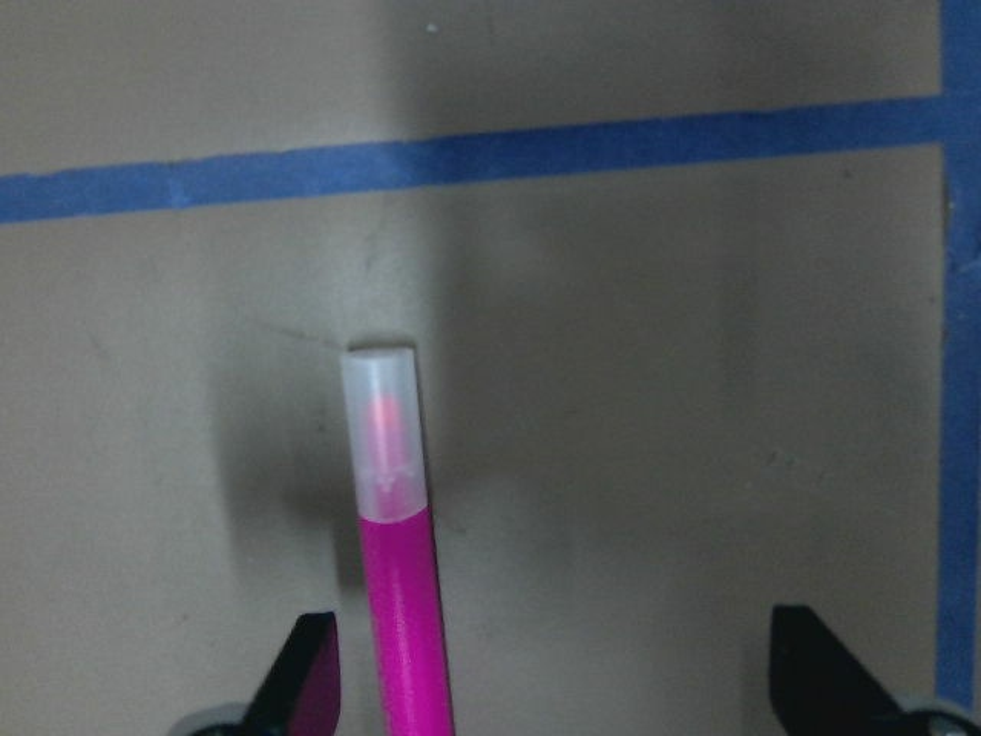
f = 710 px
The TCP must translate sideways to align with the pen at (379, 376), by 0.04m to the left.
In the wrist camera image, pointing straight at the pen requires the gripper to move up.
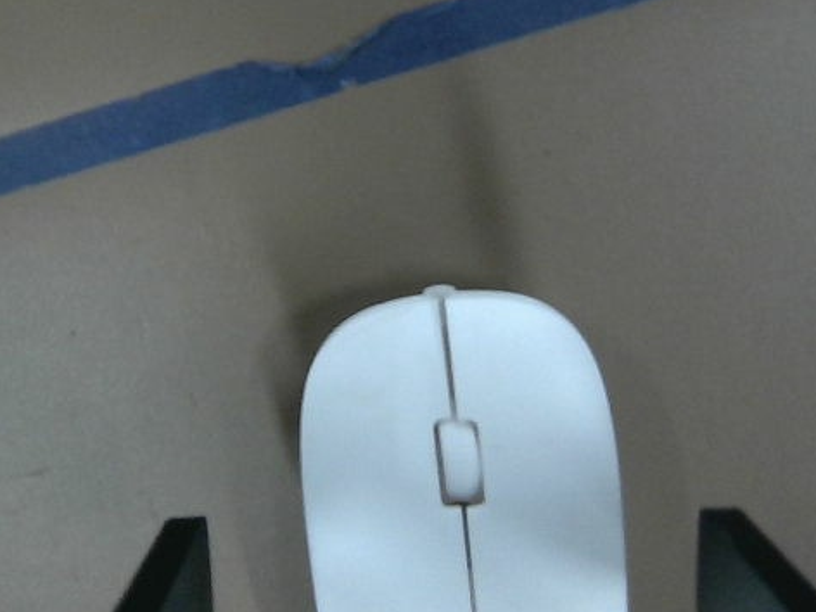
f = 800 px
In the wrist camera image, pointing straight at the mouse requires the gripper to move up.
